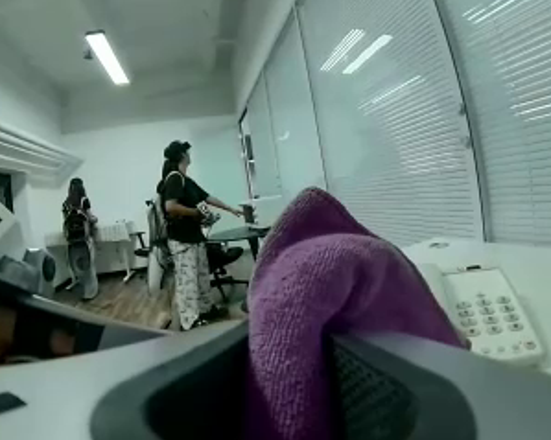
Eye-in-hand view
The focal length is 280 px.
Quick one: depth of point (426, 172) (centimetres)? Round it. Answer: roughly 96 centimetres
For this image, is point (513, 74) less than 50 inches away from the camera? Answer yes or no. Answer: yes
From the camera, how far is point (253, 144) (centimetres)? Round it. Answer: roughly 393 centimetres
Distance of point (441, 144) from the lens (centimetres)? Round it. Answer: roughly 86 centimetres
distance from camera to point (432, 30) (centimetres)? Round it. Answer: roughly 74 centimetres
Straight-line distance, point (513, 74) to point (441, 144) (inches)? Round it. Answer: roughly 14 inches
